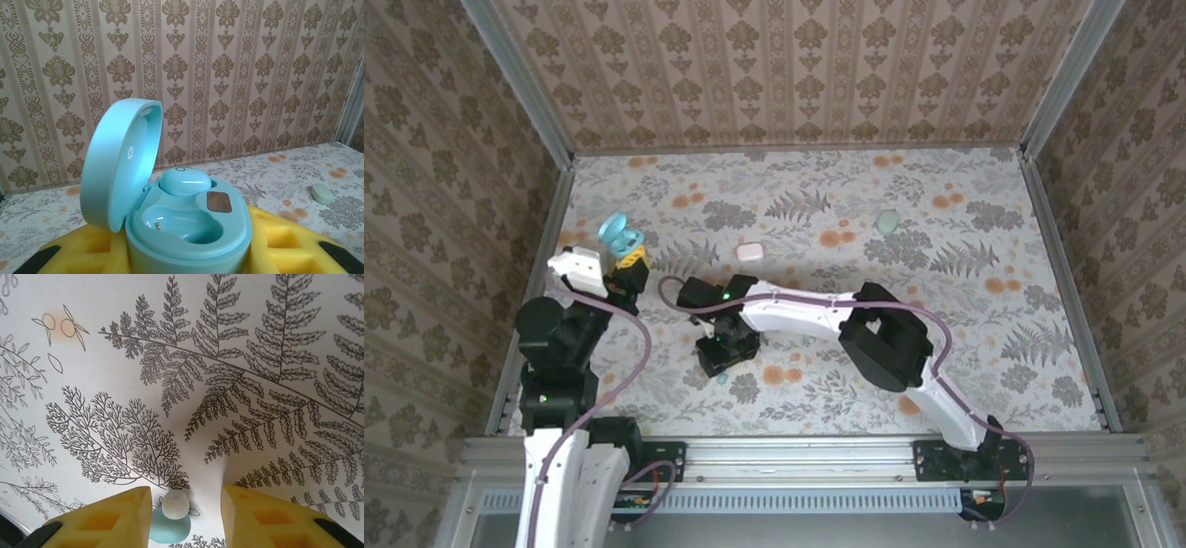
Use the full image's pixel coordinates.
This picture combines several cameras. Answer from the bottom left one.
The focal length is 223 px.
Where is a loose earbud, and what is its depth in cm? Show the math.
Location: (172, 516)
Edges: (175, 490), (175, 519)
Span in pixels = 519 - 490 = 29 px
Real span ≈ 1.2 cm
Depth = focal length × real span / span in pixels = 223 × 1.2 / 29 = 9.2 cm
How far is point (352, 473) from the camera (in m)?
0.076
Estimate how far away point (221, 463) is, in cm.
9.0
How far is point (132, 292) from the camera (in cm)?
7.4
